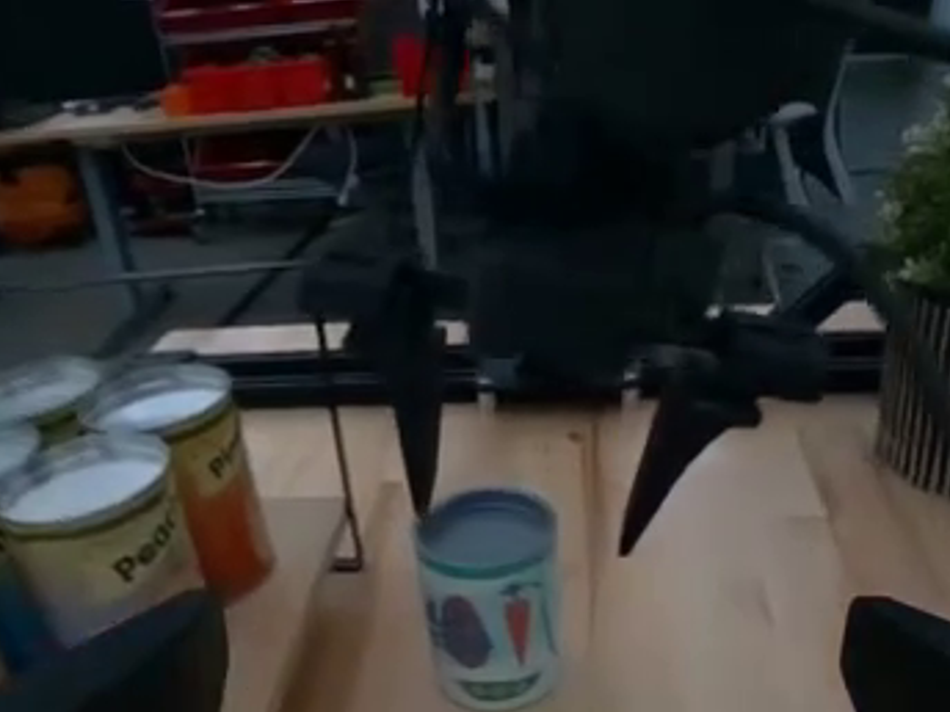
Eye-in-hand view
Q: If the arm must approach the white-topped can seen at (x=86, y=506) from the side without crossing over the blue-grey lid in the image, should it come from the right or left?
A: left
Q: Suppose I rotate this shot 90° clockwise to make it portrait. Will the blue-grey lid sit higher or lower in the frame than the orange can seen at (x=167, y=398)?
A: lower
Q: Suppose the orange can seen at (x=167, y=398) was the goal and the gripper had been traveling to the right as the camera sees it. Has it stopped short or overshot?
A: overshot
